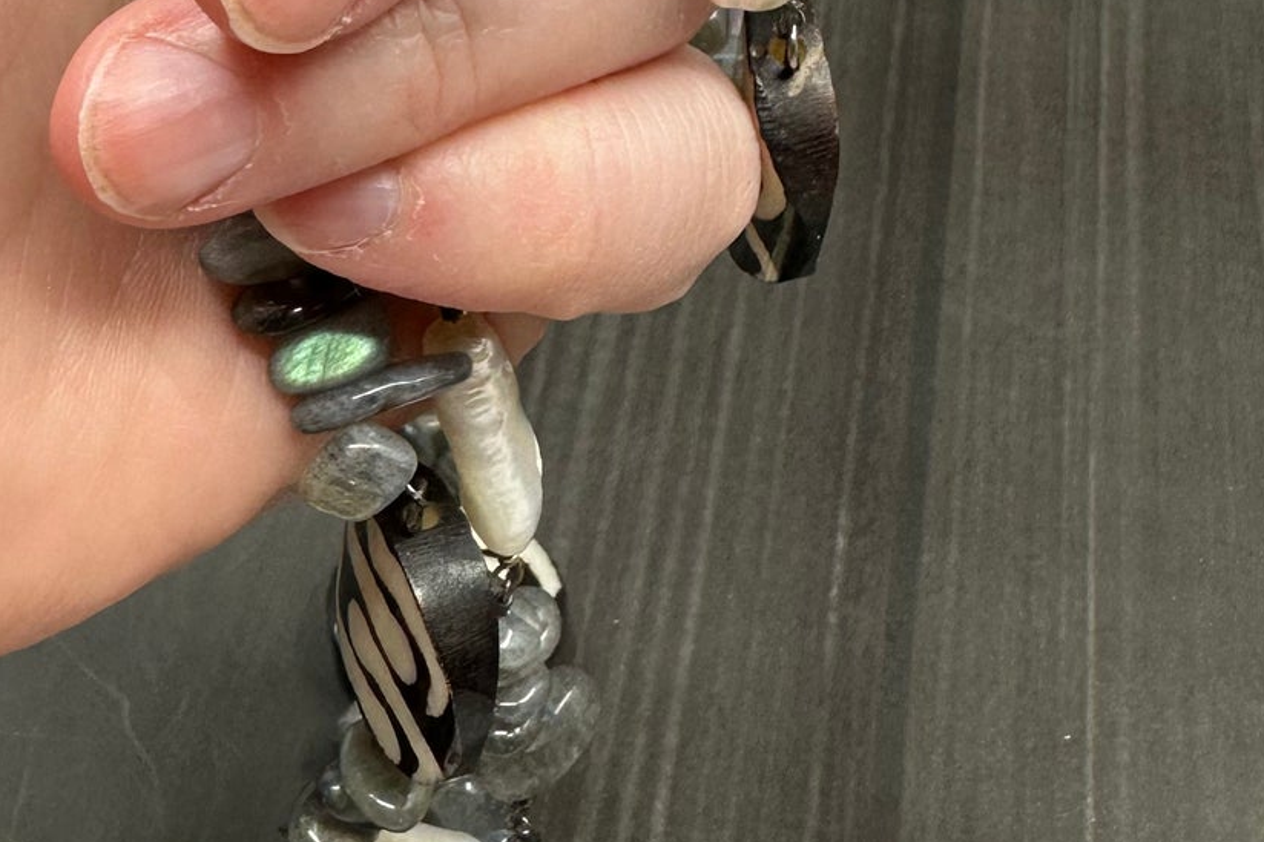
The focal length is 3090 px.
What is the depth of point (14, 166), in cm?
18.6
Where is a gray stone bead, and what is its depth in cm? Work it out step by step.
Pixel: (379, 393)
Endpoints: (293, 422), (471, 359)
Size in the image = sqrt((471 - 293)^2 + (422 - 359)^2) = 189 px
Physical size ≈ 1.1 cm
Depth = focal length * physical size / size in the image = 3090 * 1.1 / 189 = 18.0 cm
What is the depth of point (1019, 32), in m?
0.258
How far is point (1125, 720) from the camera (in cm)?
22.3
